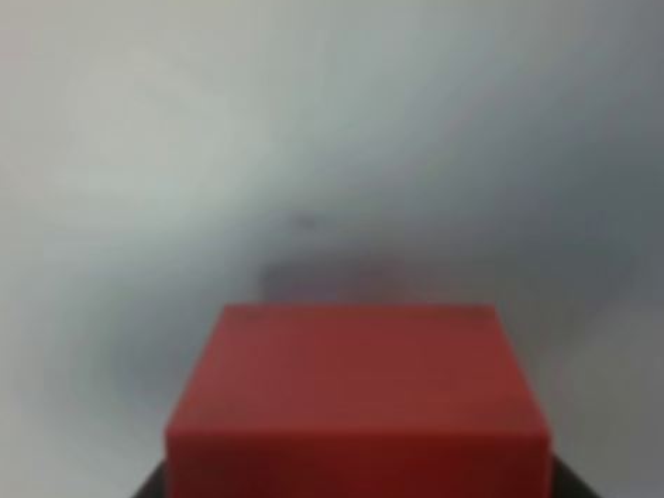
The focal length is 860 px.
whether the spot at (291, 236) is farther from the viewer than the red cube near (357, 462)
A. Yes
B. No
A
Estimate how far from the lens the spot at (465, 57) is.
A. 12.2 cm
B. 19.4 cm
A
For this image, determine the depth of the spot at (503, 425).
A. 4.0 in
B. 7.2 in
A
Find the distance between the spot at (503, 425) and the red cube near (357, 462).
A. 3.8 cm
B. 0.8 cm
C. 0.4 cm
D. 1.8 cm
D
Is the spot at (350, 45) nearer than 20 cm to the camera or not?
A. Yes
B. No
A
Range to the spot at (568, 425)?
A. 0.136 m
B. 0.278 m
A
